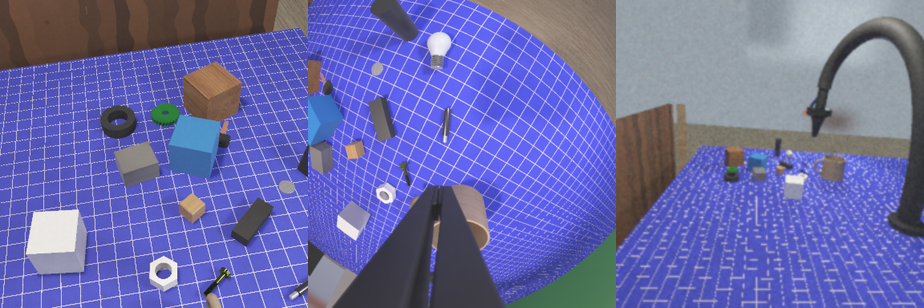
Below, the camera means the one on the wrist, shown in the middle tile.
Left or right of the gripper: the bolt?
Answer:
left
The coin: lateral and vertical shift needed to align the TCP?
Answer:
10.6 cm to the left, 11.5 cm up
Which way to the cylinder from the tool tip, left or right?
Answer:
left
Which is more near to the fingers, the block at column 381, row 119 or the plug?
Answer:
the plug
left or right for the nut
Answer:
left
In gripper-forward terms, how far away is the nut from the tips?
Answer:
13.4 cm
